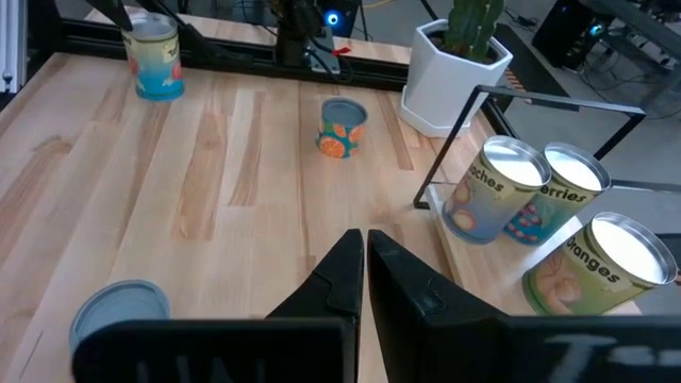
Say the depth of the point at column 634, row 92. (Unit: cm) 294.1
Say the depth of the point at column 311, row 299. (Unit: cm) 6.5
Say the depth of the point at column 485, row 117. (Unit: cm) 64.6
Say the depth of the point at column 120, row 272. (Unit: cm) 32.6
Say the depth of the point at column 410, row 295. (Unit: cm) 6.5
Say the depth of the point at column 213, row 181. (Unit: cm) 42.1
Guess how far the point at column 115, row 65 is from the lens. (Unit: cm) 53.5
In the actual world, the point at column 410, row 295 is how far from the point at column 120, row 272 in cm? 34.5
